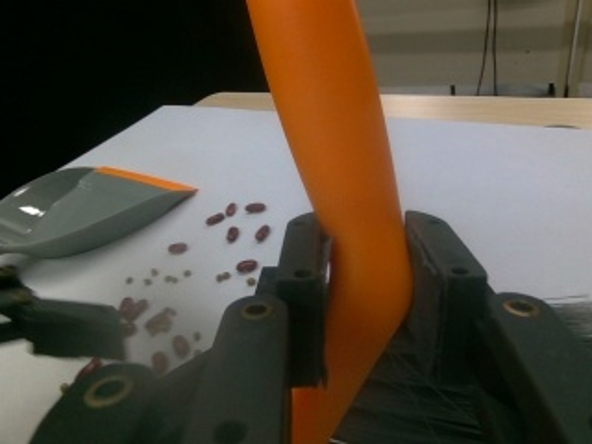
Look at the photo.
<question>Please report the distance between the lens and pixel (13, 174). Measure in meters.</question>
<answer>1.013 m.</answer>
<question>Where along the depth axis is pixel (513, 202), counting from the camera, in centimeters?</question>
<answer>26.6 cm.</answer>
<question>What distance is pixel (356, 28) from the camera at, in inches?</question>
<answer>3.5 in.</answer>
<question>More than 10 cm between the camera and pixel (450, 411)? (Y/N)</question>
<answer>Y.</answer>
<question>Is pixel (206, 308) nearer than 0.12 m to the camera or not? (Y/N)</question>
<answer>N.</answer>
